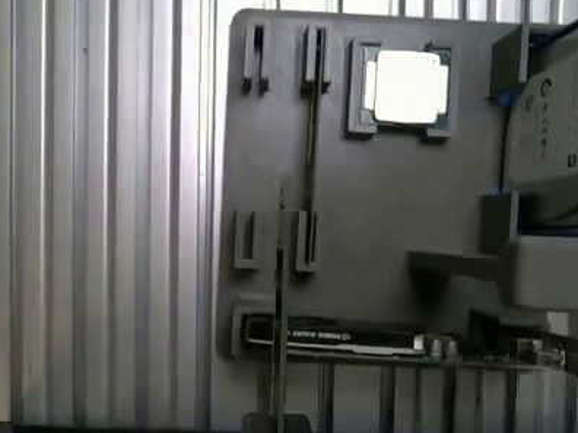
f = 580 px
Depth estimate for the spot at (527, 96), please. 0.350 meters
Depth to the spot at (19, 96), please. 0.354 meters
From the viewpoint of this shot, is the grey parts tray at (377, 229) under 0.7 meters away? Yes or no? yes
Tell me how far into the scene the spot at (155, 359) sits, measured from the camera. 0.352 meters
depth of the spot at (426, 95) 0.358 meters
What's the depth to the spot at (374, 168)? 0.366 meters
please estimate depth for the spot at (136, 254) 0.354 meters
